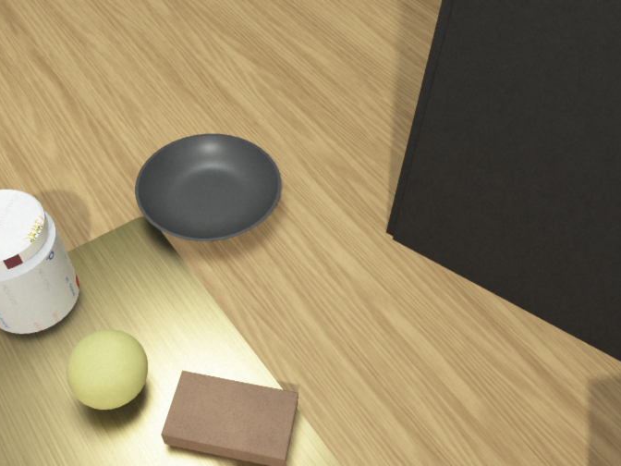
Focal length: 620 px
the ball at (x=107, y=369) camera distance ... 41.7 centimeters
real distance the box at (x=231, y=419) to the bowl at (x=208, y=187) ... 23.8 centimeters
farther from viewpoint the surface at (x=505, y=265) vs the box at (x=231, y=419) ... The surface at (x=505, y=265)
